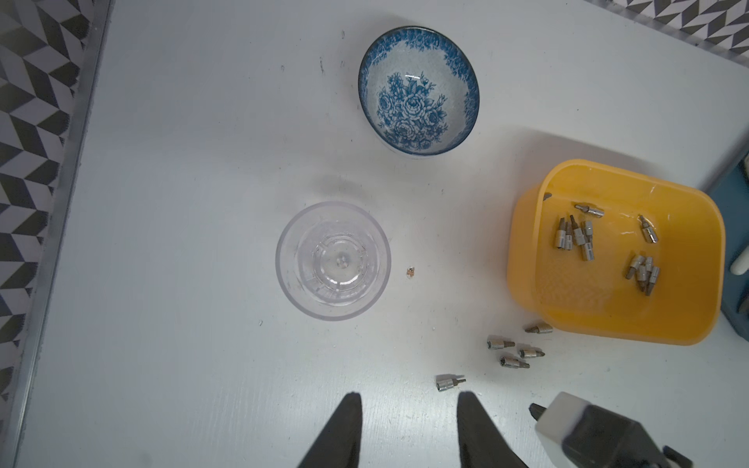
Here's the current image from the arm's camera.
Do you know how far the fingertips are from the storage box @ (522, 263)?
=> 22.7 cm.
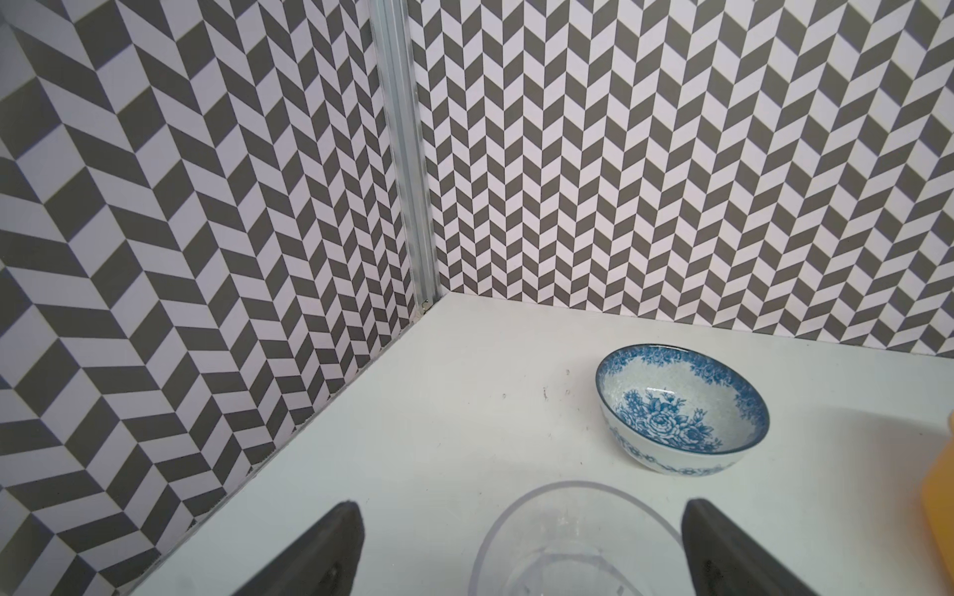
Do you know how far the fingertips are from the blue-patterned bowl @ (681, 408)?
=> 26.0 cm.
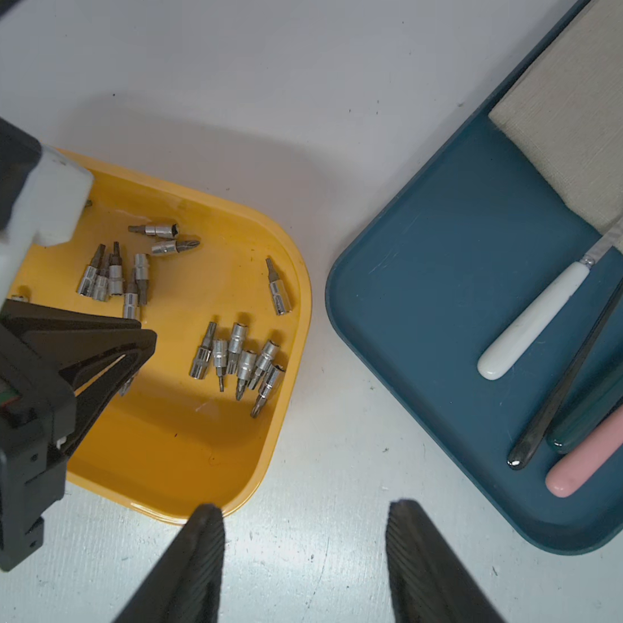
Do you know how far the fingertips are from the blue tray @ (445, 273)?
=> 20.2 cm.
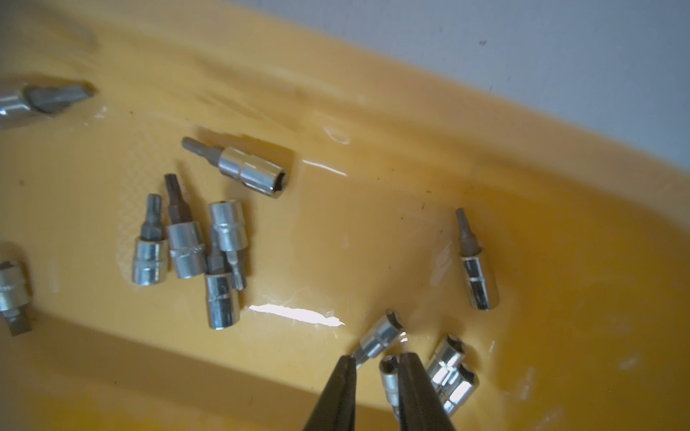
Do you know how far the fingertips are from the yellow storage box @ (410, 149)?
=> 7.9 cm.
